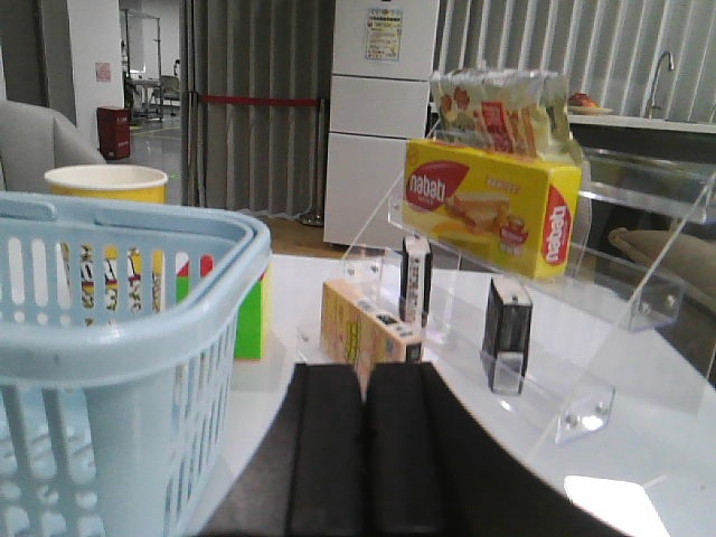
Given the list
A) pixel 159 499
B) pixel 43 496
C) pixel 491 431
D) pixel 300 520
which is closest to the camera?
pixel 300 520

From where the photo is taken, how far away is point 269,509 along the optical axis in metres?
0.07

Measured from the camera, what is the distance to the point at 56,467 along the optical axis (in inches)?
10.45

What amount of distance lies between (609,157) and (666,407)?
0.895ft

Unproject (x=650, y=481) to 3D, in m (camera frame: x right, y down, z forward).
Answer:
(0.239, 0.182, 0.448)

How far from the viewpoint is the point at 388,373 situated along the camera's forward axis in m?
0.11

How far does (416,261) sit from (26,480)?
331 mm

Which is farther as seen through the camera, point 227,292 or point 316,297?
point 316,297

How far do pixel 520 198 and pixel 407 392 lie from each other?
375 mm

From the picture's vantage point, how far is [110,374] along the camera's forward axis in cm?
22.9

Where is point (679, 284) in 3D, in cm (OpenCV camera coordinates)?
(22.8, 2.1, 39.0)

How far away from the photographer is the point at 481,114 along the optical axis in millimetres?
529

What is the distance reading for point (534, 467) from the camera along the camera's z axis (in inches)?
17.93

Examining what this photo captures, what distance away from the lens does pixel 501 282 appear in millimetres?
426

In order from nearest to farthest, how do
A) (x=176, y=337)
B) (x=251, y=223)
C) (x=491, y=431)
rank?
(x=176, y=337) < (x=251, y=223) < (x=491, y=431)

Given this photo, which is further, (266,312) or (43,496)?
(266,312)

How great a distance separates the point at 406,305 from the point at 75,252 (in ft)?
0.93

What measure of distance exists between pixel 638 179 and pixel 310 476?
1.410 feet

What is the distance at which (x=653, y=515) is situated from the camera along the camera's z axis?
41.2cm

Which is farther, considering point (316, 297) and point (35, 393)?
point (316, 297)

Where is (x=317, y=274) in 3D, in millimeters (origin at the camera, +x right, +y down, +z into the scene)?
(-58, 30, 847)

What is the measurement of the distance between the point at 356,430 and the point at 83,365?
0.560ft

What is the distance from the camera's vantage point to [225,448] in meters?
0.45
